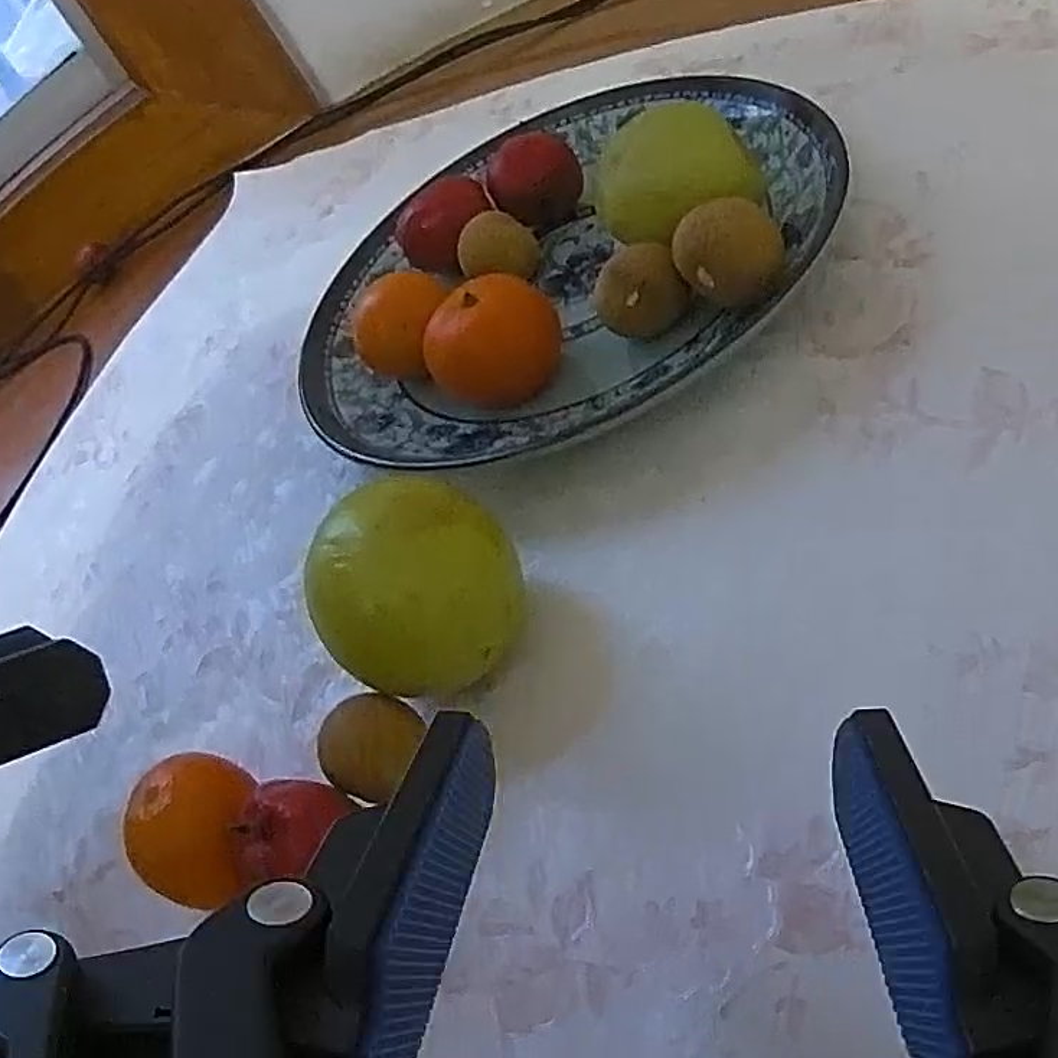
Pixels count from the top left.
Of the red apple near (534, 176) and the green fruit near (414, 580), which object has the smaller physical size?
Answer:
The red apple
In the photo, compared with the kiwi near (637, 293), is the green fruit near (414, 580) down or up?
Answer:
Down
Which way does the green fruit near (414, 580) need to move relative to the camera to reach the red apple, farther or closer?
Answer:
Farther
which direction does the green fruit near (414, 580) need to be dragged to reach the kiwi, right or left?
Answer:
Right
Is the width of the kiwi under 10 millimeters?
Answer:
No
